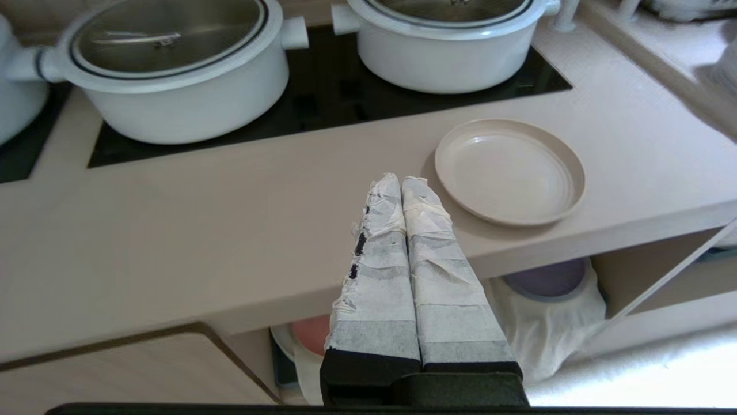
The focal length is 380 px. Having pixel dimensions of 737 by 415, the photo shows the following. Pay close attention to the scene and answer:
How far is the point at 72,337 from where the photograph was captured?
0.402m

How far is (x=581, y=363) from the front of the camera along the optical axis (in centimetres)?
118.9

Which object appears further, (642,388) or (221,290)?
(642,388)

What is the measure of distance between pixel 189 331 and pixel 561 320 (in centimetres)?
79.7

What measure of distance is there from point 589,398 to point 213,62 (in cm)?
133.3

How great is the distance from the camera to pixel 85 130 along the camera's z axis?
1.984 feet

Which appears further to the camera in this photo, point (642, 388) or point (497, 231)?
point (642, 388)

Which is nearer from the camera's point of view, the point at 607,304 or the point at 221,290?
the point at 221,290

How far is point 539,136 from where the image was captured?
56.5 cm

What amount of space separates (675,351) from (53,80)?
1.742m

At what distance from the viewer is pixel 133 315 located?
414 millimetres

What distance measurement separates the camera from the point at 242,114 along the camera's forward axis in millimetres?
572

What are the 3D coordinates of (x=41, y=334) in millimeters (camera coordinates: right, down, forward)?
(-361, 133, 406)

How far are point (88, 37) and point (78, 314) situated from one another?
0.417 m

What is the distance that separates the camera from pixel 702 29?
0.771 m

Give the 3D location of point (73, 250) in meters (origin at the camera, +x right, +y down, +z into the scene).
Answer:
(-0.375, 0.048, 0.468)

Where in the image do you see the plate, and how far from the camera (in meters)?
(509, 171), 0.535 meters

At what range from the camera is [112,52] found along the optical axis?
1.854 feet
